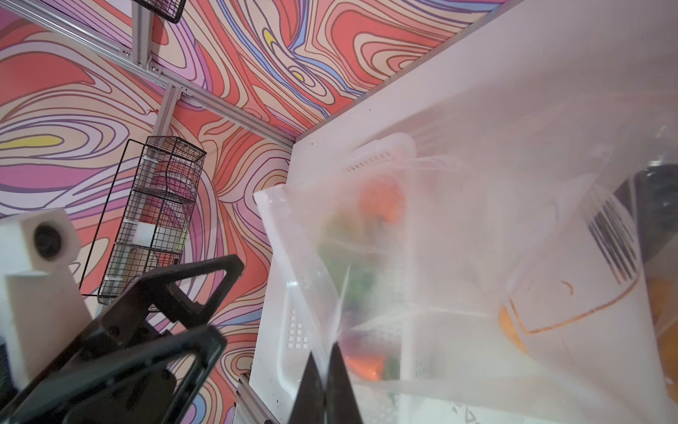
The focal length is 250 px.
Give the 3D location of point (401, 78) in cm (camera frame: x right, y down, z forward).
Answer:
(12.8, -25.9, 53.0)

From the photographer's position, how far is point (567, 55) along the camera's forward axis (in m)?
0.312

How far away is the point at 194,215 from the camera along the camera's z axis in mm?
700

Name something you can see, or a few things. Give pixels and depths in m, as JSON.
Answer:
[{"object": "white barcode label", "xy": [609, 240], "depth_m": 0.245}]

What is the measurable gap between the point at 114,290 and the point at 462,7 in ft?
2.886

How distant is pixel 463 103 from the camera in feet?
1.316

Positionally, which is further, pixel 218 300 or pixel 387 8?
pixel 387 8

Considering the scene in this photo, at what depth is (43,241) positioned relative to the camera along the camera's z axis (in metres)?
0.136

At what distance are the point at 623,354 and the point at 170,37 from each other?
879 mm

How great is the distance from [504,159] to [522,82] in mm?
99

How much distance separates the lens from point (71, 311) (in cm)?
14.7

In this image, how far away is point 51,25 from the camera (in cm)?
53.4

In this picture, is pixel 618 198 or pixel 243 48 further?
pixel 243 48

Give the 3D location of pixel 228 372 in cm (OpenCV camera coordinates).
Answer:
(-32.6, 44.1, 71.2)

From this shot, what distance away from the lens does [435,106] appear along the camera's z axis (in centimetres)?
44.2

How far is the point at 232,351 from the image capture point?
72.5 cm

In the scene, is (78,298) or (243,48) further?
(243,48)

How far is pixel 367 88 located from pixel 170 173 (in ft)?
1.769
